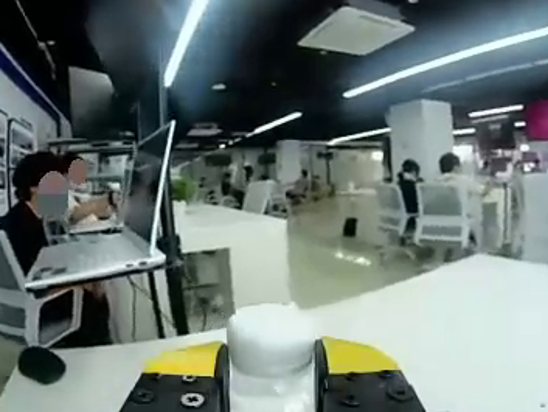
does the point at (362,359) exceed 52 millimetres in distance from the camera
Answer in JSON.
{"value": true}
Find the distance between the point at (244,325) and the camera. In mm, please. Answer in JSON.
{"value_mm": 111}
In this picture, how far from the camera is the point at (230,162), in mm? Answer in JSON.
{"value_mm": 3110}
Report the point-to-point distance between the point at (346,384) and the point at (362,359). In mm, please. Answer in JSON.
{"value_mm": 13}
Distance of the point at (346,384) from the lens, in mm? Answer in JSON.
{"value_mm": 84}
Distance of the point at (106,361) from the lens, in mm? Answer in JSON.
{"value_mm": 319}
